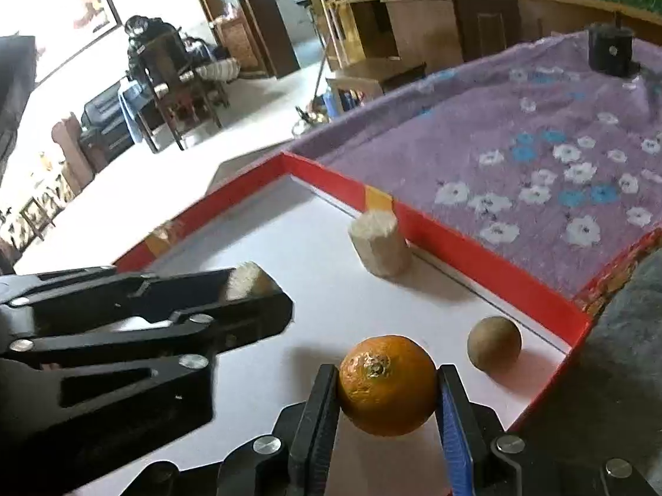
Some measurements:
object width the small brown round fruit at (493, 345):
2.3 centimetres
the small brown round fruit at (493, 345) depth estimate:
13.8 centimetres
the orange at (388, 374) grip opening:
3.0 centimetres
